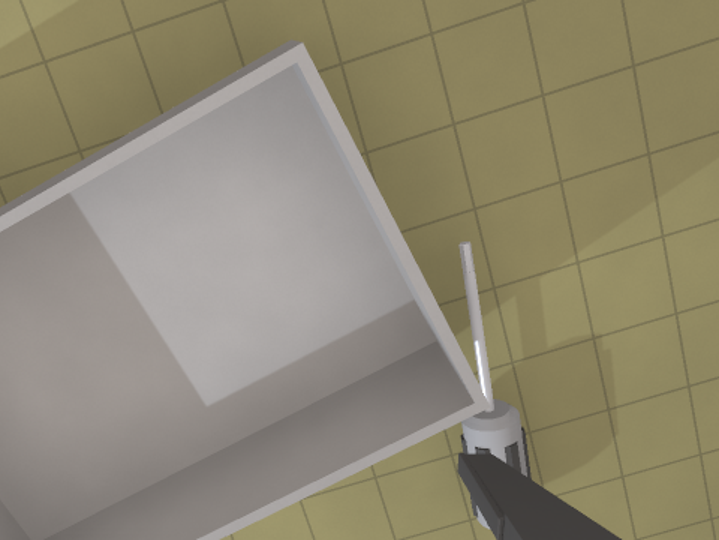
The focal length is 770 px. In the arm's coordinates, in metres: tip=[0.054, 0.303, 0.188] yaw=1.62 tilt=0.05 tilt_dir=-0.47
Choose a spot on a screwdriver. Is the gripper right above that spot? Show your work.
Screwdriver: at (501, 417)
Spot straight below the gripper: (226, 281)
Offset right in the picture ≈ 0.095 m
Offset up in the picture ≈ -0.046 m
Picture right, in the arm's axes = (cos(yaw), sin(yaw)) = (cos(1.62), sin(1.62)) = (-0.049, 0.999)
Picture up, in the arm's axes = (-sin(yaw), cos(yaw)) = (-0.999, -0.049)
Move = offset right × picture right + offset up × picture up = 0.095 × (-0.049, 0.999) + (-0.046) × (-0.999, -0.049) = (0.041, 0.097) m
New position = tip + move = (0.054, 0.303) + (0.041, 0.097) = (0.095, 0.400) m
Distance to move = √(0.041² + 0.097²) = 0.105 m
Lined up (within 0.02 m)? 0.105 ≥ 0.02, so no
